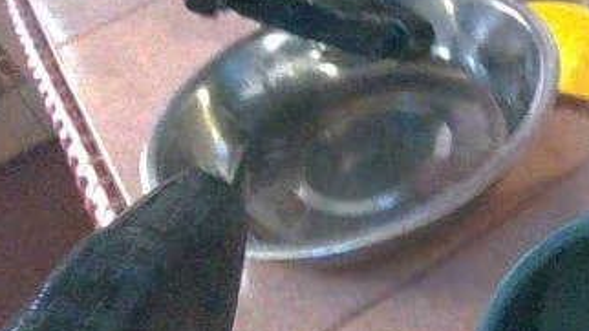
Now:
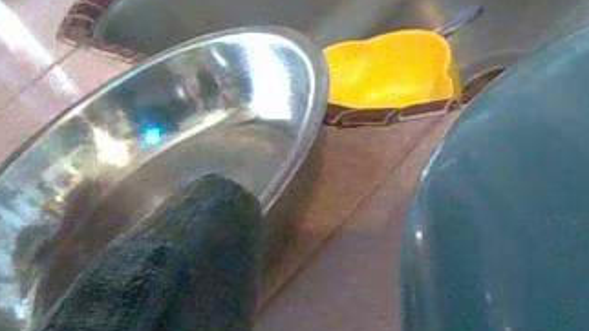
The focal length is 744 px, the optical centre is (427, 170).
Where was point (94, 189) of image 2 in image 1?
[294, 93]
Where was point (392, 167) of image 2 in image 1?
out of view
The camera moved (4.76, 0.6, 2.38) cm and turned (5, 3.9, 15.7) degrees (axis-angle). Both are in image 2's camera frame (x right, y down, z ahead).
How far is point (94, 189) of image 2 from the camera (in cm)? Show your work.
In image 1: (294, 93)
Lens distortion: small
Without the rotation = (294, 93) rotated by (-5, -3.9, -15.7) degrees = (235, 203)
Parallax in x = 235 − 94 = 141 px
Pixels from centre = 235 − 427 = -192 px
Depth = (focal length × move right − pixels from centre × move ahead) / parallax = (744 × 4.76 − (-192) × 2.38) / 141 = (3541.44 − (-456.96)) / 141 = 3998.4 / 141 = 28.4 cm
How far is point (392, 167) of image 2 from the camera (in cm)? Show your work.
In image 1: out of view, so can't triangulate
Depth ≈ 22.4 cm
